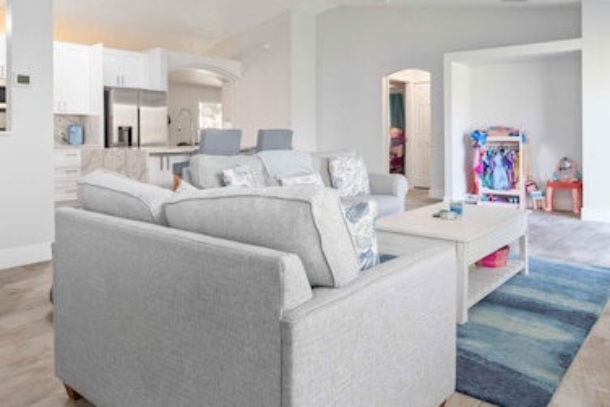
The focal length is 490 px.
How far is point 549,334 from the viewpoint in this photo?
2576 mm

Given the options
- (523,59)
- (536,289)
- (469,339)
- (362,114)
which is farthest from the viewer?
(362,114)

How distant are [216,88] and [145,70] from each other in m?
3.47

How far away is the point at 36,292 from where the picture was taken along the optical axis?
3.33 m

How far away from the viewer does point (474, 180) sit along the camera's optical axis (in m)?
6.94

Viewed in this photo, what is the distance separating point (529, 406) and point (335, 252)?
1.18 m

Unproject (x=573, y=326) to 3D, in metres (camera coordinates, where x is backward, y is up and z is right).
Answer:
(-2.67, -0.65, 1.45)

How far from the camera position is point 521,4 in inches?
235

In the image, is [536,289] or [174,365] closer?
[174,365]

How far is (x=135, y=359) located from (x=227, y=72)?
25.0ft

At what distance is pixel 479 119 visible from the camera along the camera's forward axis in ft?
23.1

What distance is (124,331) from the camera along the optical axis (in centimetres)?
164

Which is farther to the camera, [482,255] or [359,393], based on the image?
[482,255]

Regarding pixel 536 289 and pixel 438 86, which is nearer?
pixel 536 289

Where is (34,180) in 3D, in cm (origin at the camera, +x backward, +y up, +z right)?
(-400, 20, -215)

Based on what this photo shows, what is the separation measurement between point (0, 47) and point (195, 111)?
4.95 metres

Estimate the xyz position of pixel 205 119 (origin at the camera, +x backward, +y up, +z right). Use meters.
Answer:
(-10.86, 1.90, -2.20)

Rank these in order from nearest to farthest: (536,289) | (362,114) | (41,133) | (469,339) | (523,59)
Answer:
(469,339) → (536,289) → (41,133) → (523,59) → (362,114)

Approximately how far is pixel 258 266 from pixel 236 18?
25.6 feet

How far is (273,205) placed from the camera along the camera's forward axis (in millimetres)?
1377

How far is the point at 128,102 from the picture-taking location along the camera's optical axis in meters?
7.11

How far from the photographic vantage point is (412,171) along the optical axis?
8679mm

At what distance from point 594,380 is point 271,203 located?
5.60ft
